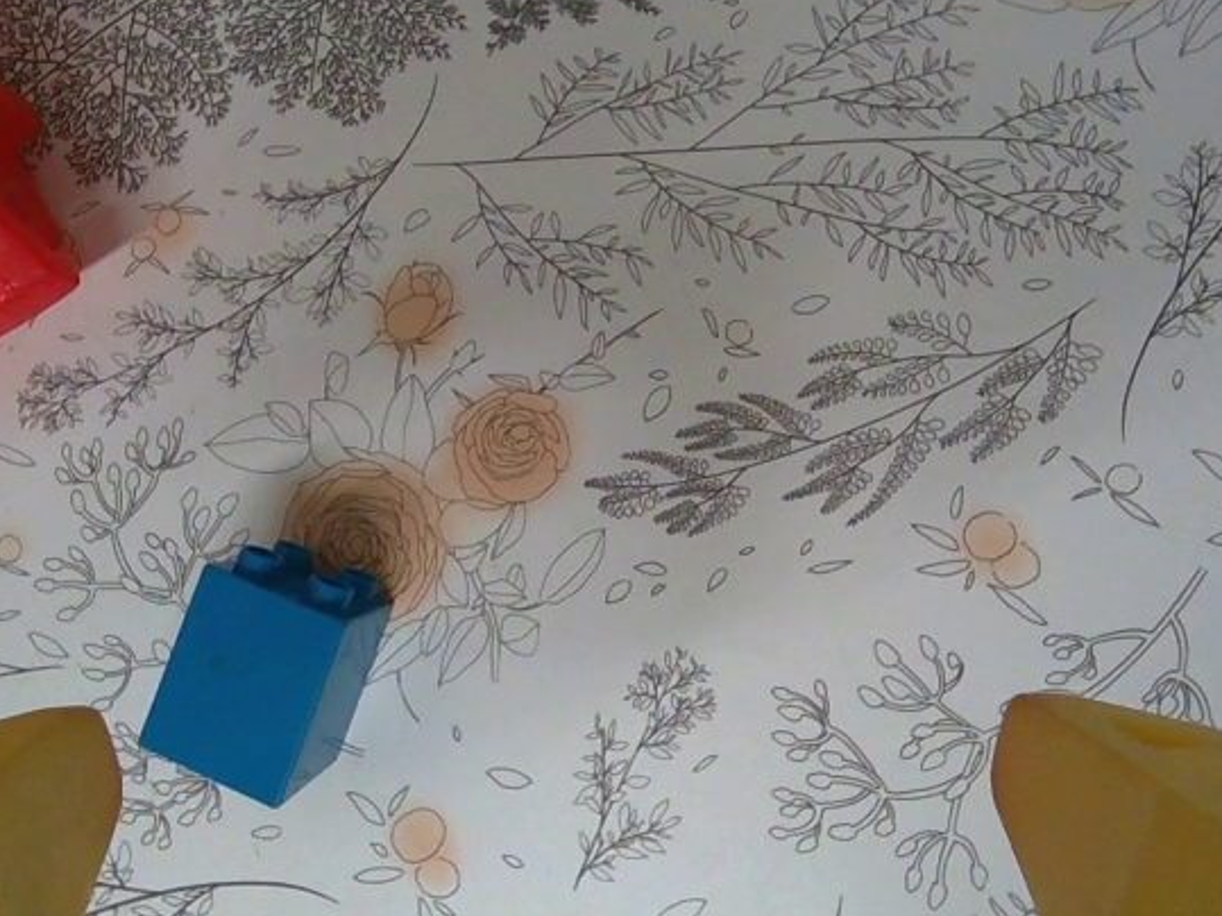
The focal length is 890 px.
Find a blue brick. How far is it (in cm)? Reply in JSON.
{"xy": [275, 649], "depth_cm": 17.1}
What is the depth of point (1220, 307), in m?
0.182
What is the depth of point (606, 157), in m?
0.203
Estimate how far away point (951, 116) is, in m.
0.193
